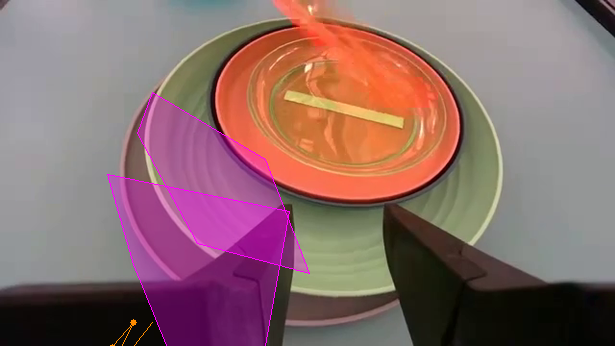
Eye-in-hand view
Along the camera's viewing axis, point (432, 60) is 0.284 metres out.
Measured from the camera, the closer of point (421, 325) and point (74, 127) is point (421, 325).
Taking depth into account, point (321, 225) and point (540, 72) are 0.329 metres apart.
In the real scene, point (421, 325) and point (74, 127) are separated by 0.291 metres, point to point.
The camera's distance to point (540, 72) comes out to 0.354 metres.
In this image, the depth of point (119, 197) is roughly 0.222 metres.
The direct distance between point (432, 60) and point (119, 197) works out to 0.284 metres.
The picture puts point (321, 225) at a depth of 0.217 metres.
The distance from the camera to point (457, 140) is 0.222 metres.
